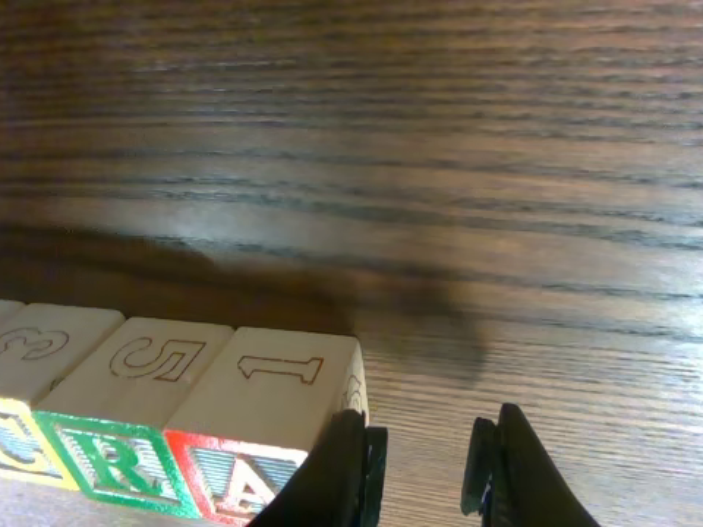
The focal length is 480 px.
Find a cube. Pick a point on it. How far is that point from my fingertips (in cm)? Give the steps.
Where the fingertips would meet: pixel (396, 436), depth ≈ 9.5 cm
Cube: pixel (286, 378), depth ≈ 9.6 cm
Ahead = object depth - fingertip depth = 9.6 - 9.5 = 0.1 cm
Right of the fingertips ≈ -2.2 cm
Down from the fingertips ≈ -1.1 cm
Distance = sqrt(ahead^2 + right^2 + down^2) = sqrt(0.1^2 + (-2.2)^2 + (-1.1)^2) = 2.5 cm
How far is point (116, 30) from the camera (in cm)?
8.2
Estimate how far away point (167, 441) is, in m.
0.090
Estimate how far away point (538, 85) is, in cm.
7.3
